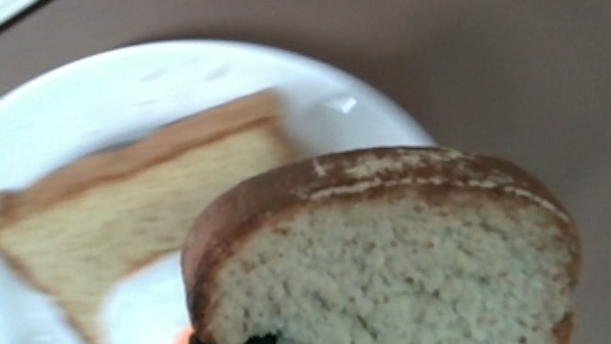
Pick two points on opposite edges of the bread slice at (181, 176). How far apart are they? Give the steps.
Physical span ≈ 11.4 cm
Edges: (52, 294), (274, 92)
Apparent span = √((274 − 52)² + (294 − 92)²) = 300 px
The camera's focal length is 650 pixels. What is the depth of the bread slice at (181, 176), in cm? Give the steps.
Distance from the camera = focal length × physical span ÷ apparent span = 650 × 11.4 ÷ 300 = 24.7 cm
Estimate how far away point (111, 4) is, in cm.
24.3
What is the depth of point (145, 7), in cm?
24.5
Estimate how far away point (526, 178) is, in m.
0.159
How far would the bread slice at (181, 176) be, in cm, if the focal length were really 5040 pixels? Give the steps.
Distance from the camera = focal length × physical span ÷ apparent span = 5040 × 11.4 ÷ 300 = 191.5 cm
